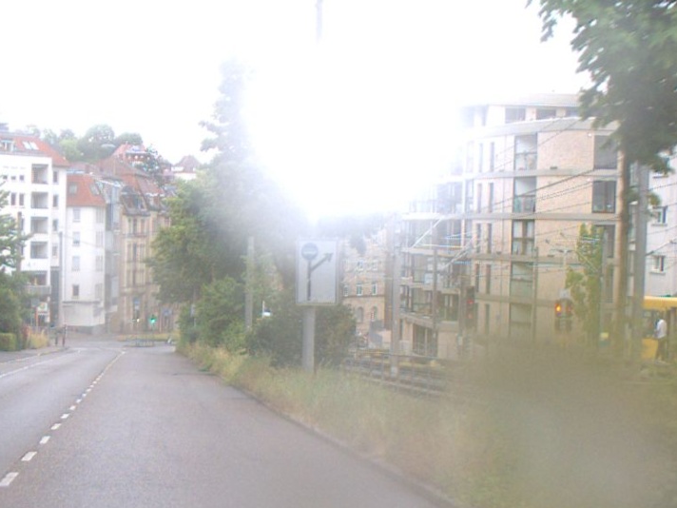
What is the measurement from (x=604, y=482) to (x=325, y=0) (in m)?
25.4

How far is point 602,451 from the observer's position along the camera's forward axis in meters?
12.7

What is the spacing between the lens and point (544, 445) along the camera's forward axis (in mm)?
13743

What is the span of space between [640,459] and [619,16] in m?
3.21

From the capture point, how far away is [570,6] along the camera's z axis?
11977 millimetres

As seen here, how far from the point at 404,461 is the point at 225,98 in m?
25.7

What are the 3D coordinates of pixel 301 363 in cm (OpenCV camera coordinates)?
(-87, 248, 3645)

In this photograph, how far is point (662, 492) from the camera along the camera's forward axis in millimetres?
10050

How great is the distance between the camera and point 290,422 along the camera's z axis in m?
27.6

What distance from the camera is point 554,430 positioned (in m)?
14.1

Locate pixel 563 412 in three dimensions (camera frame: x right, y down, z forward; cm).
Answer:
(207, 140, 1437)

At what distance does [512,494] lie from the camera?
13012 mm

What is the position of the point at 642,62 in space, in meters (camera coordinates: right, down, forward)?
(2.25, -1.36, 11.76)

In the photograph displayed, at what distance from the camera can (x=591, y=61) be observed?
12.8m

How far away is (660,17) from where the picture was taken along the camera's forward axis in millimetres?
12200
